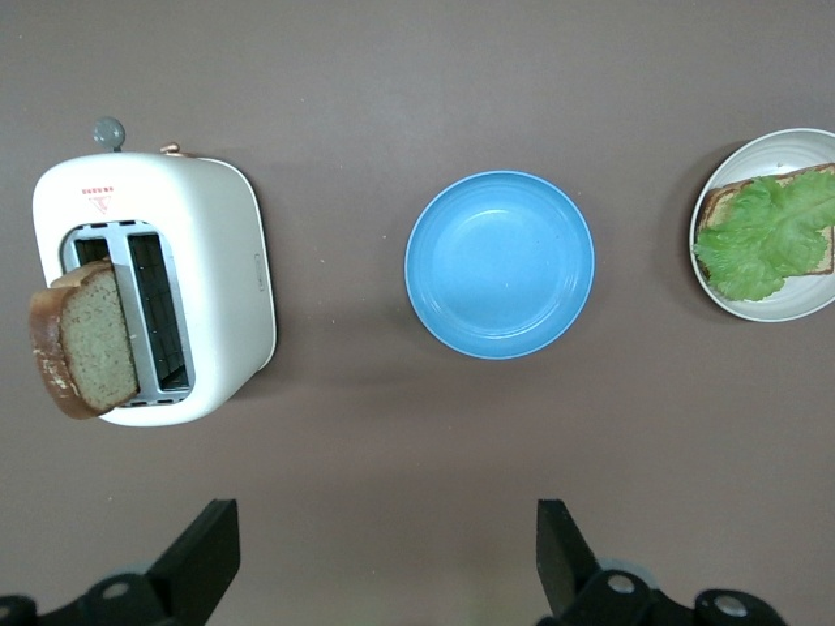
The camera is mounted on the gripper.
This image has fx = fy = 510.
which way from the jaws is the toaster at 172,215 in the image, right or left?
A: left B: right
A: left
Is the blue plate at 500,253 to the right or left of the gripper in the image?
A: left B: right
B: right
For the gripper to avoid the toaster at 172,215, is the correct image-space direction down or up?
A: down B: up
A: down
